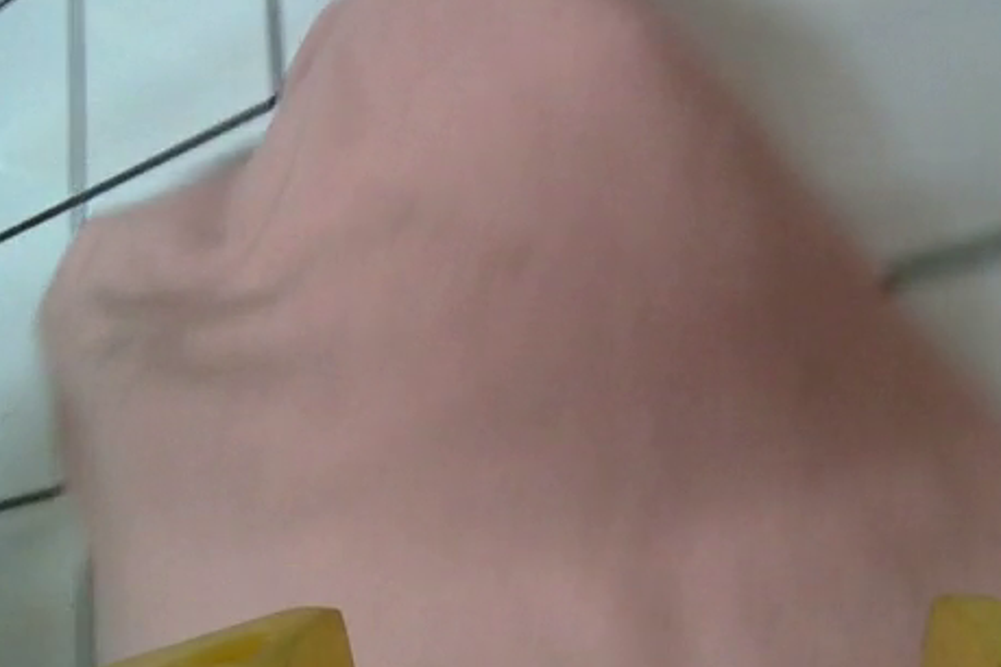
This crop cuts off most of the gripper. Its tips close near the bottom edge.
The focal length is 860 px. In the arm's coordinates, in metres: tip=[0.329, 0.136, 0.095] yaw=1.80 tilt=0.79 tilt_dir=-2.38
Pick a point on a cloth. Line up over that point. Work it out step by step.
Cloth: at (507, 367)
Going straight down, the gripper lands at: (827, 584)
Gap right in the picture ≈ -0.071 m
Gap up in the picture ≈ 0.047 m
Picture right, in the arm's axes = (cos(yaw), sin(yaw)) = (cos(1.80), sin(1.80)) = (-0.227, 0.974)
Picture up, in the arm's axes = (-sin(yaw), cos(yaw)) = (-0.974, -0.227)
Move = gap right * picture right + gap up * picture up = -0.071 * (-0.227, 0.974) + 0.047 * (-0.974, -0.227) = (-0.030, -0.080) m
Target = tip + move = (0.329, 0.136) + (-0.030, -0.080) = (0.299, 0.056) m
Length of the move = sqrt((-0.030)^2 + (-0.080)^2) = 0.085 m
Lined up to begin with (within 0.02 m)? 0.085 >= 0.02, so no
